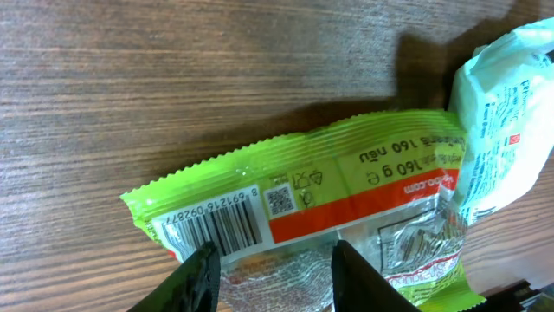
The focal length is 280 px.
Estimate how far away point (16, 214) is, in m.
0.10
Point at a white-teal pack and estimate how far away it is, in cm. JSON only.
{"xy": [503, 90], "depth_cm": 10.6}
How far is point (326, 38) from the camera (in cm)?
10.2
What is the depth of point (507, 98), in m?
0.11
